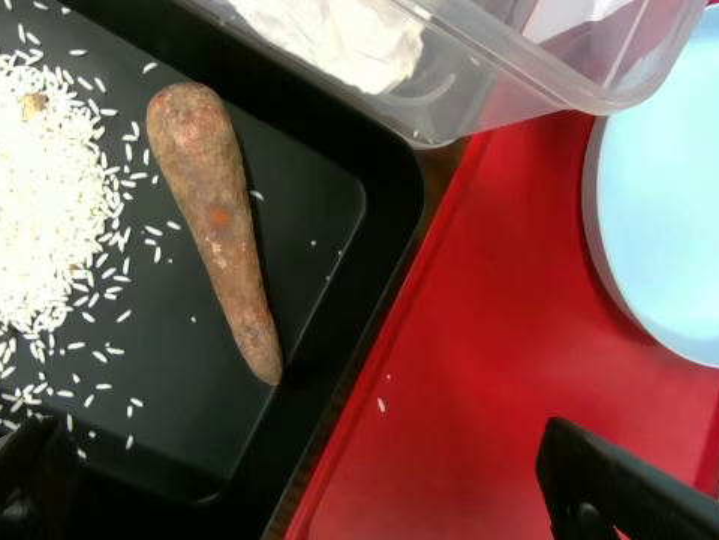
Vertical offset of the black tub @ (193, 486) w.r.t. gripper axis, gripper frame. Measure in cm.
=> 10.7 cm down.
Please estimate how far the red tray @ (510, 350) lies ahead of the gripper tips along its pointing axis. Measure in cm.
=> 13.2 cm.
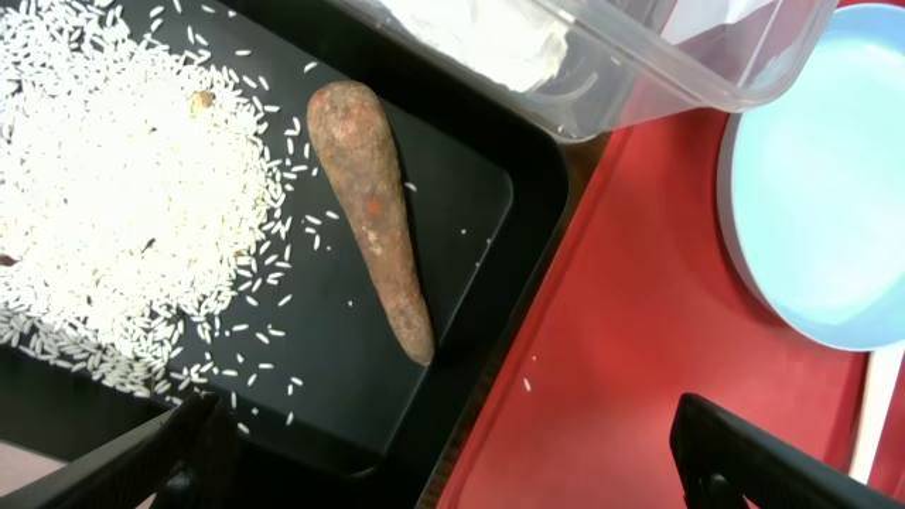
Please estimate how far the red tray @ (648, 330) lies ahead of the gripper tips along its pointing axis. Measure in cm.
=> 13.2 cm.
